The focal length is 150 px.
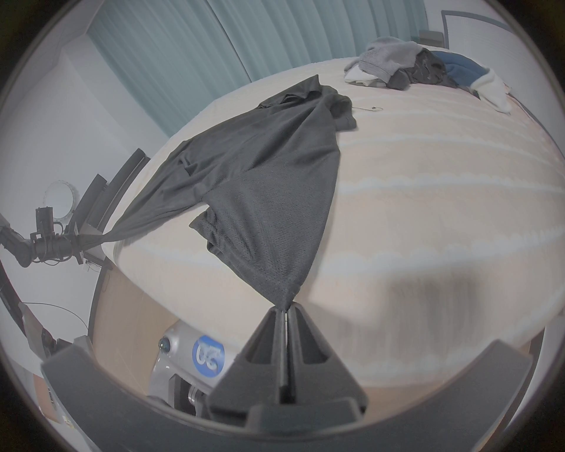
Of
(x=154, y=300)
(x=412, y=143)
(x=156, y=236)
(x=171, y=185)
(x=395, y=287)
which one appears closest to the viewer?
(x=395, y=287)

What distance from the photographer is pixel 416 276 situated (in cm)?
7.7

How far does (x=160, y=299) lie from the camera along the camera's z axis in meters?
0.151

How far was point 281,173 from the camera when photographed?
158 millimetres

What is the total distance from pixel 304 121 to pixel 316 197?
11.5cm

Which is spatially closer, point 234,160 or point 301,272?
point 301,272

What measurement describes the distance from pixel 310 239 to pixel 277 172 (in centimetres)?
8.8

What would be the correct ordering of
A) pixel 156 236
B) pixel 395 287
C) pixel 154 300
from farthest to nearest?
pixel 156 236, pixel 154 300, pixel 395 287

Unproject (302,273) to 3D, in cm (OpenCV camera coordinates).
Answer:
(1.5, 3.3, 10.4)

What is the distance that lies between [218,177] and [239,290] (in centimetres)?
15.5

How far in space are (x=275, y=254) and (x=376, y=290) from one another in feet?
0.243

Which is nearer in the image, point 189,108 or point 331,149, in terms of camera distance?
point 331,149

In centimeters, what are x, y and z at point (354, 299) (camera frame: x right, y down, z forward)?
(4.7, 4.7, 8.7)

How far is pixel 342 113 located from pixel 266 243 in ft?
0.701

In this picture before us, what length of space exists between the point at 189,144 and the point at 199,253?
0.398m

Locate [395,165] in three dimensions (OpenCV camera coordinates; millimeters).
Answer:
(111, -60, 122)

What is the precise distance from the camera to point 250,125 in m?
0.277

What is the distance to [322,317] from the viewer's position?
0.088 meters

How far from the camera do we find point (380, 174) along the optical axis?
12.3 centimetres

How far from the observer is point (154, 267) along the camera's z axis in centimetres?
17.6

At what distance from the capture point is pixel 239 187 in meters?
0.161

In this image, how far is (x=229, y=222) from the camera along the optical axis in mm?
139

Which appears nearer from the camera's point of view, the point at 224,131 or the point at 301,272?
the point at 301,272
